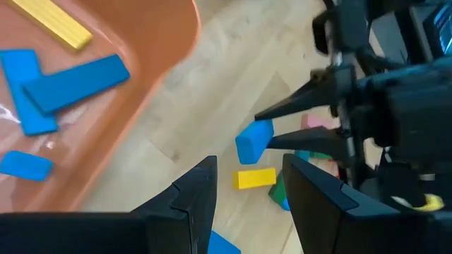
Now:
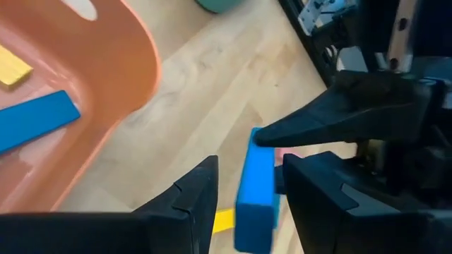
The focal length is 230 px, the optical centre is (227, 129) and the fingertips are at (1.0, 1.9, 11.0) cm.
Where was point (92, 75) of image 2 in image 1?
[139, 39]
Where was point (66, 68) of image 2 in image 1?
[118, 35]
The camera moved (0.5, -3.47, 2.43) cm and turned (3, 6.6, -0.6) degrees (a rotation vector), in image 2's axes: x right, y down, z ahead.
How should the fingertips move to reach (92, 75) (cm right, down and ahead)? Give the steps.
Same point in image 1: (139, 39)
Lens distortion: small
Corrected for the turn = (139, 39) rotated by (-3, -6.6, 0.6) degrees = (110, 47)
Parallax in y = 47 − 75 = -28 px
Pixels from centre = 47 − 129 = -82 px
Depth = (focal length × move down − pixels from centre × move ahead) / parallax = (230 × (-3.47) − (-82) × 2.43) / (-28) = (-798.1 − (-199.26)) / (-28) = -598.84 / (-28) = 21.4 cm
Right of the camera ≈ -12.7 cm
Down from the camera ≈ -5.1 cm
Offset = (right, down, depth) − fingertips = (-12.7, -5.1, 21.4) − (1.0, 1.9, 11.0) = (-13.7, -7.0, 10.4) cm
Between the fingers? no
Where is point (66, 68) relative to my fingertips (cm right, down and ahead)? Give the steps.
Same point in image 1: (118, 35)
Lens distortion: small
Corrected for the turn = (118, 35) rotated by (-3, -6.6, 0.6) degrees = (87, 42)
Parallax in y = 42 − 68 = -26 px
Pixels from centre = 42 − 129 = -87 px
Depth = (focal length × move down − pixels from centre × move ahead) / parallax = (230 × (-3.47) − (-87) × 2.43) / (-26) = (-798.1 − (-211.41)) / (-26) = -586.69 / (-26) = 22.6 cm
Right of the camera ≈ -16.1 cm
Down from the camera ≈ -6.1 cm
Offset = (right, down, depth) − fingertips = (-16.1, -6.1, 22.6) − (1.0, 1.9, 11.0) = (-17.1, -8.0, 11.6) cm
Between the fingers? no
